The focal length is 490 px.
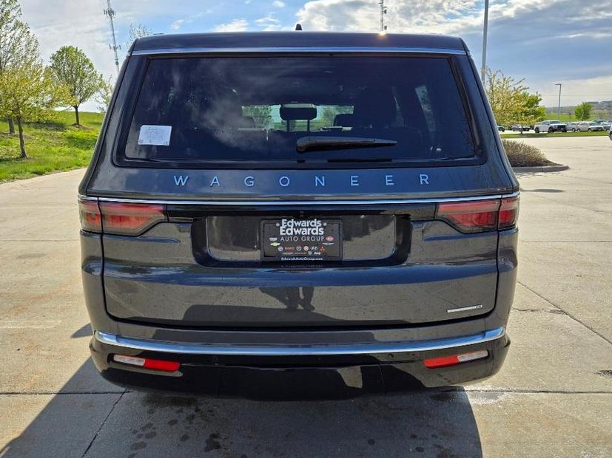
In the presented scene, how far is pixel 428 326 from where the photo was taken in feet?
6.80

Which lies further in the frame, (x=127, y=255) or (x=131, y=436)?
(x=131, y=436)

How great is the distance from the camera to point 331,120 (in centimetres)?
229

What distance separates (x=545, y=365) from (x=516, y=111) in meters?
19.1

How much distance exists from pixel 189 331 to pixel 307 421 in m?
1.09

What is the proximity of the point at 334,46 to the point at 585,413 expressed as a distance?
249 centimetres

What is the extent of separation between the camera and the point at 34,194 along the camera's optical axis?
1211 centimetres

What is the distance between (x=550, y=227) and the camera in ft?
25.4

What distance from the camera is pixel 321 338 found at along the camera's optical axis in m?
2.04

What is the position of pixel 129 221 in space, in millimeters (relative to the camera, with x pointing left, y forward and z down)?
(744, 2042, -33)

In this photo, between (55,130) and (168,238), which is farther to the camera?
(55,130)

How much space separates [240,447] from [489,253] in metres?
1.59

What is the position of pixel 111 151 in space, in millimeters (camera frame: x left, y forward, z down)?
(847, 2100, -337)

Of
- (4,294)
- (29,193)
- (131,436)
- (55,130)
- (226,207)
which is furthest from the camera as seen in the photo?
(55,130)

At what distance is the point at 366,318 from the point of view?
2046 mm

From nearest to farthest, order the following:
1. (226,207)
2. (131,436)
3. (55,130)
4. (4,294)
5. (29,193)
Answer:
1. (226,207)
2. (131,436)
3. (4,294)
4. (29,193)
5. (55,130)

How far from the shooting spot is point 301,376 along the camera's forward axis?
2.05m

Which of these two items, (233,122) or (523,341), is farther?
(523,341)

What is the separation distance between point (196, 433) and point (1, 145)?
90.0 ft

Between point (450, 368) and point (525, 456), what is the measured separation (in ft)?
2.62

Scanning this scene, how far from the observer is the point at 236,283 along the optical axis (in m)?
2.01

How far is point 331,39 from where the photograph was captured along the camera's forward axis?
7.14ft

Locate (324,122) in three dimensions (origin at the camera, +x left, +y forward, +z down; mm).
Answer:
(-90, 2363, -522)
